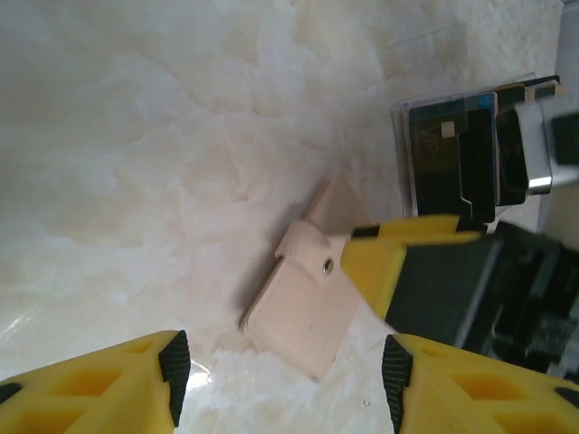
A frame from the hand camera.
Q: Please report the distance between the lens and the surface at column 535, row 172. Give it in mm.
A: 160 millimeters.
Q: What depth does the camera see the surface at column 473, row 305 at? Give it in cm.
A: 14.3 centimeters.
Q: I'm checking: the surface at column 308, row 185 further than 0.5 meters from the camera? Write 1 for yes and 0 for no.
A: 0
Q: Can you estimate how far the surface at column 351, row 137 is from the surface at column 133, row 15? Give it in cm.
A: 14.3 centimeters.
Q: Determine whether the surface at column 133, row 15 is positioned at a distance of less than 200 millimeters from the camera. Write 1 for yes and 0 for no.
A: 1
